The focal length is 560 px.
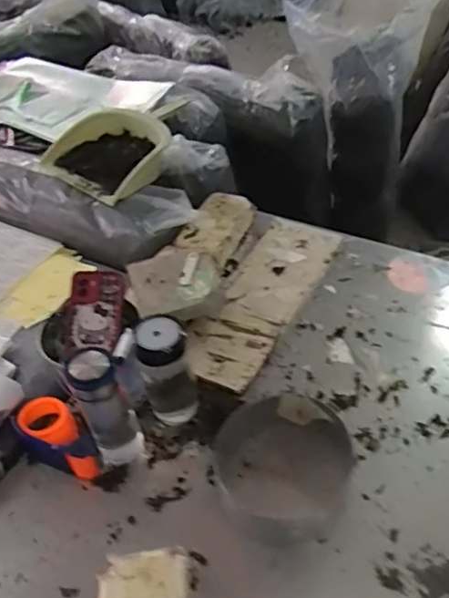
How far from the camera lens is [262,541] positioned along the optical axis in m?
0.69

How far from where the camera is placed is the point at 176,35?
6.115 ft

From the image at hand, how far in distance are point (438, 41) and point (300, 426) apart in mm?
2121

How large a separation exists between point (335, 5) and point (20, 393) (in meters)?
1.57

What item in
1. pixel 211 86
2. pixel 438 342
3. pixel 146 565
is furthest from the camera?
pixel 211 86

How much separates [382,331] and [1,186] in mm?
882

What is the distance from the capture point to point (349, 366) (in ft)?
3.00

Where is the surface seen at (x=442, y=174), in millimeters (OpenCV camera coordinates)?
(794, -449, 1996)

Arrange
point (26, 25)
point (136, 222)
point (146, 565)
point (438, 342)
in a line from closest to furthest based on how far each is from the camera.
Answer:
1. point (146, 565)
2. point (438, 342)
3. point (136, 222)
4. point (26, 25)

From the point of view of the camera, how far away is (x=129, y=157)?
48.24 inches

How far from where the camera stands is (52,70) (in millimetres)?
1622

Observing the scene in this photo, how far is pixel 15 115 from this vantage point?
56.94 inches

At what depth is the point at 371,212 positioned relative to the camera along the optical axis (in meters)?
2.05

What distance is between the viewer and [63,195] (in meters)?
1.24

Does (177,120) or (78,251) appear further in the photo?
(177,120)

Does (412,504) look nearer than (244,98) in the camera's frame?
Yes

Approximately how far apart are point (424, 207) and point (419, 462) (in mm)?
1453

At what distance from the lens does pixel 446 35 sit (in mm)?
2303

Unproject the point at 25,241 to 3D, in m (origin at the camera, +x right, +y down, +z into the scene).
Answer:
(-0.409, -0.115, 1.235)

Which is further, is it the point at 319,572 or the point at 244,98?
the point at 244,98

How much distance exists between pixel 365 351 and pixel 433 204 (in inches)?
51.06

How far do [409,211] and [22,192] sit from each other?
4.471 ft

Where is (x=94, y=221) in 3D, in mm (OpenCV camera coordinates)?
(-255, -149, 1172)
